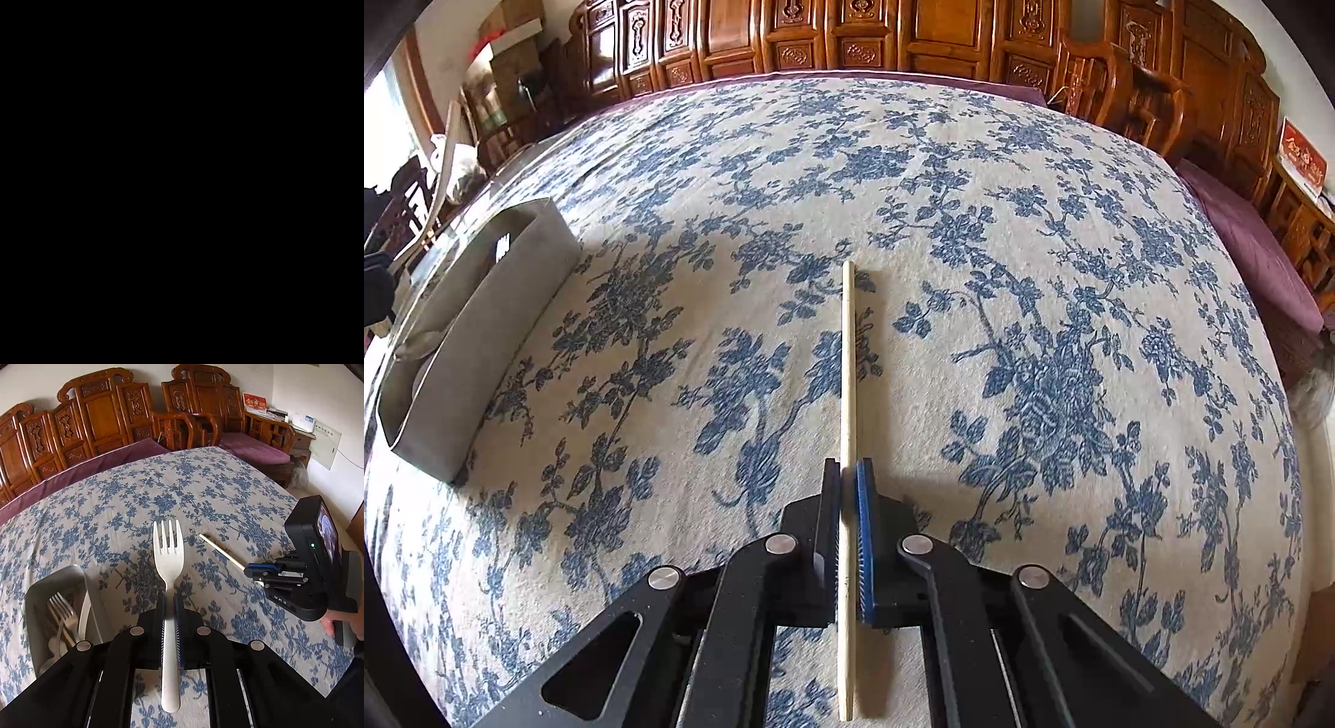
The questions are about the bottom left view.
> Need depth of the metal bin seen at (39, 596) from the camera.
About 8.1 in.
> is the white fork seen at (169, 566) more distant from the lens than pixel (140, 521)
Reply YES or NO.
NO.
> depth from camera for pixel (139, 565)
About 11.2 in.
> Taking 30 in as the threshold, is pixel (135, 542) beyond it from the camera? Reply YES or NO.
NO.
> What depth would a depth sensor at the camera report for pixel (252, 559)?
About 11.3 in.
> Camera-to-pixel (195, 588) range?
About 10.1 in.
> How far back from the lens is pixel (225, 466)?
About 20.2 in.
